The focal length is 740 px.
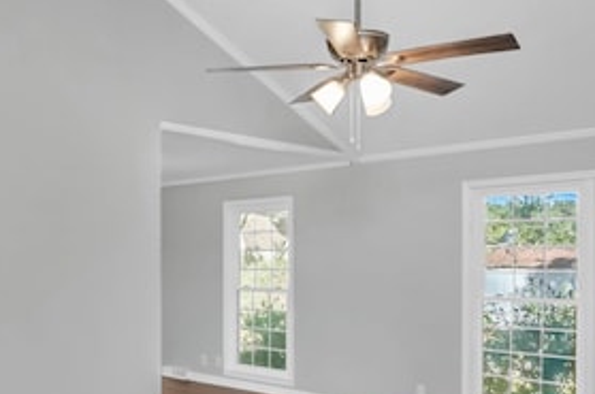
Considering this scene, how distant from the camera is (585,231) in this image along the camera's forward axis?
19.3 ft

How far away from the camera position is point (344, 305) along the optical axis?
23.6ft

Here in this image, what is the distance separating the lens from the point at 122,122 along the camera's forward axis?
4.93m

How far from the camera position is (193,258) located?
876 cm

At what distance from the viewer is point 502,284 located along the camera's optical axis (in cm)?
631

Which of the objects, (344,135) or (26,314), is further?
(344,135)

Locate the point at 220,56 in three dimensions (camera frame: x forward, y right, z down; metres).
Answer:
(5.66, -0.59, -1.05)

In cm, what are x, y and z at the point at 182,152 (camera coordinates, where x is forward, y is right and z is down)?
(648, -103, -39)

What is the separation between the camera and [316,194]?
7.48 m

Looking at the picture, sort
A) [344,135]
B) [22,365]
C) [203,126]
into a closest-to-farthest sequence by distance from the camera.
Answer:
[22,365] < [203,126] < [344,135]

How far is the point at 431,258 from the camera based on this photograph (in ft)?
21.7

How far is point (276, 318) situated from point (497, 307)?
8.23 feet

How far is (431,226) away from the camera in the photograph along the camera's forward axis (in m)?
6.62

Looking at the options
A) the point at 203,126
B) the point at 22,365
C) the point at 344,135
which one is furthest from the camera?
the point at 344,135

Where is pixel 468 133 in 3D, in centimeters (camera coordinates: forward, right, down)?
(625, 138, -50)

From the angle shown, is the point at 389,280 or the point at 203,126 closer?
the point at 203,126

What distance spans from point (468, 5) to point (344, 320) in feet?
11.2

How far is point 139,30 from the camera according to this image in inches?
199

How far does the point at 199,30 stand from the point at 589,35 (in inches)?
102

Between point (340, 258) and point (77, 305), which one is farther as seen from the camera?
point (340, 258)

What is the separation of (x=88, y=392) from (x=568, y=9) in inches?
149

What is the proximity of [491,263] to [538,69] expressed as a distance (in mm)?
1811

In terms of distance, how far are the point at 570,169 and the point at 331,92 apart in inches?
130
